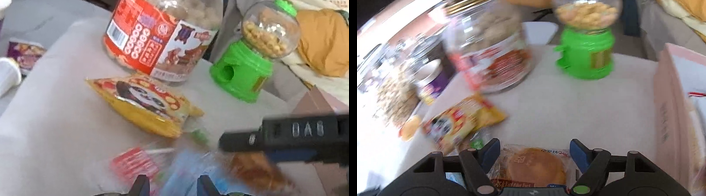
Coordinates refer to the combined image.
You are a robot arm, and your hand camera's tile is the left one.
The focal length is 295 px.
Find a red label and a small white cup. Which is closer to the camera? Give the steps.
Red label: at (167, 21), depth ~ 27.9 cm
Small white cup: at (3, 80), depth ~ 34.1 cm
Depths: 27.9 < 34.1
Answer: red label
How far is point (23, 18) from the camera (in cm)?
53.2
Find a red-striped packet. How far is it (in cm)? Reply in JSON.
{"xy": [136, 162], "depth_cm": 19.8}
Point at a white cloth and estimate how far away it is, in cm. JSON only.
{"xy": [45, 134], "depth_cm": 18.8}
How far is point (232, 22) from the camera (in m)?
1.430
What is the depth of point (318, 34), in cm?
97.7
